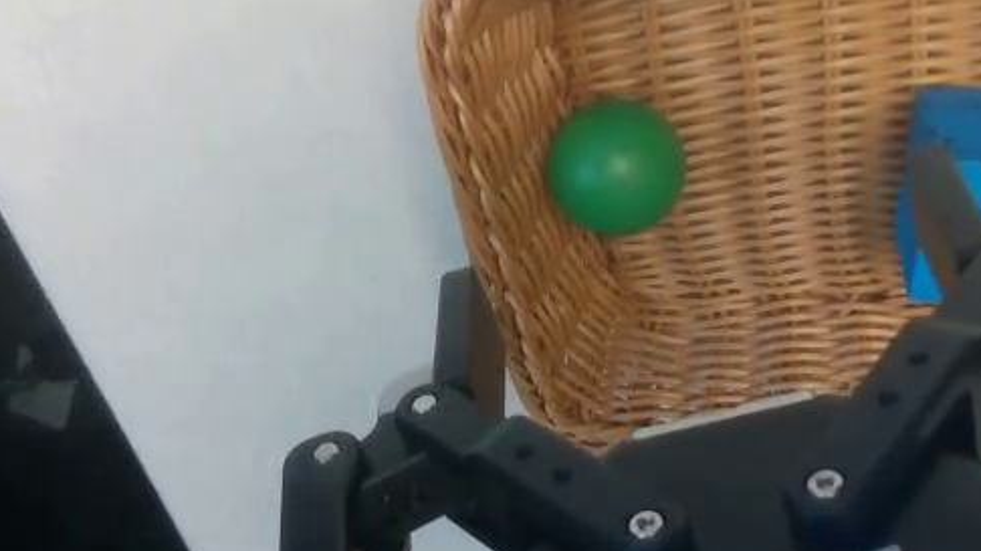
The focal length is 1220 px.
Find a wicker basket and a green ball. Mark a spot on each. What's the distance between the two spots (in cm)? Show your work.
Wicker basket: at (782, 25), depth ≈ 38.7 cm
Green ball: at (616, 162), depth ≈ 39.4 cm
Gap across the image ≈ 6.6 cm
Depth gap = 39.4 − 38.7 = 0.7 cm
Total distance = √(gap across the image² + depth gap²) = √(6.6² + 0.7²) = 6.6 cm
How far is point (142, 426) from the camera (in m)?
0.565
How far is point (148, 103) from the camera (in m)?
0.457
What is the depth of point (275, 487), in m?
0.576
